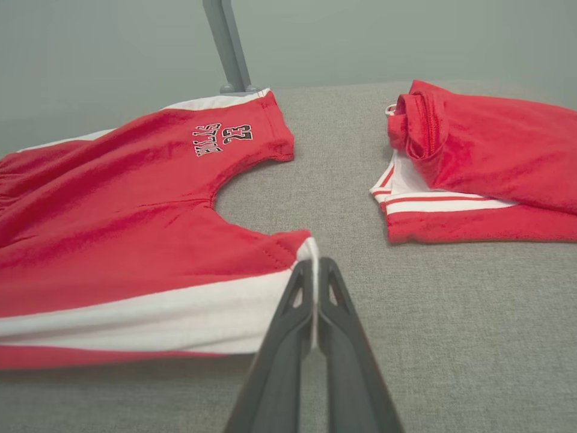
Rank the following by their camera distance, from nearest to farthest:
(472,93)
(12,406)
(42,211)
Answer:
(12,406) < (42,211) < (472,93)

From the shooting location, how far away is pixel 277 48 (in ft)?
2.191

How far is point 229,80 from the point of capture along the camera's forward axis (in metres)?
0.741

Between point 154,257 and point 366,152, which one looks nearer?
point 154,257

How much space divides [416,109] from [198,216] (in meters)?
0.203

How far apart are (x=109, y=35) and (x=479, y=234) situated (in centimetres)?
84.6

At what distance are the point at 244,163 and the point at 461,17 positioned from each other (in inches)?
22.54

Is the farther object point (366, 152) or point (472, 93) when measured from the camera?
point (472, 93)

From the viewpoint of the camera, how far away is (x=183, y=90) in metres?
0.787

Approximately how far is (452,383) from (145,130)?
0.356 m

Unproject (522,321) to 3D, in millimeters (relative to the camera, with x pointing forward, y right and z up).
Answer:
(168, 145, -65)

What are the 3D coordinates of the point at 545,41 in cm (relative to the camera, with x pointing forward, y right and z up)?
(56.3, 51.0, 35.1)

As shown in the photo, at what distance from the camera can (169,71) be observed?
75.4 centimetres

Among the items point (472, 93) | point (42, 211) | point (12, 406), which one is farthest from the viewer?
point (472, 93)

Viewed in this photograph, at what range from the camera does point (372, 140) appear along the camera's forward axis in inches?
11.94

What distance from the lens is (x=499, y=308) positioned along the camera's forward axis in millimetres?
176

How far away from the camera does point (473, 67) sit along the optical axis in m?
0.624

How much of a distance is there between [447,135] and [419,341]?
15.3 cm

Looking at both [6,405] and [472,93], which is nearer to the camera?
[6,405]

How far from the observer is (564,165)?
0.725ft

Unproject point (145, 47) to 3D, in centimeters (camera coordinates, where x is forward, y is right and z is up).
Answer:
(71.7, -32.3, 38.3)

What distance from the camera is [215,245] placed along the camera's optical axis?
0.215 metres

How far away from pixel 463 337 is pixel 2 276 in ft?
1.064
